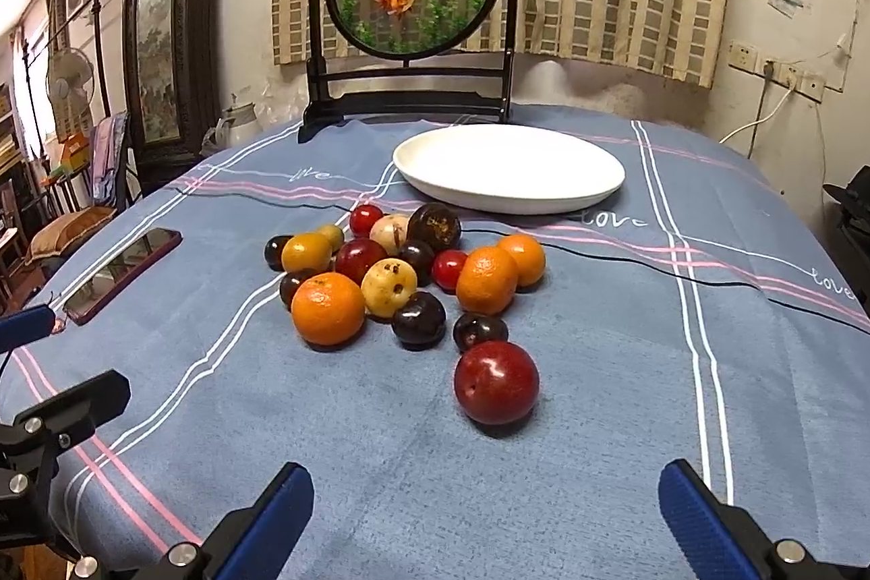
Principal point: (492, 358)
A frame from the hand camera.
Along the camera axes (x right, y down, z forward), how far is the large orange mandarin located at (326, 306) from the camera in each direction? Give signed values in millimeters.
[-93, -23, 226]

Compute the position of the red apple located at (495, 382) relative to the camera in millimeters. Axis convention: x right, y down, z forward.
[3, 16, 191]

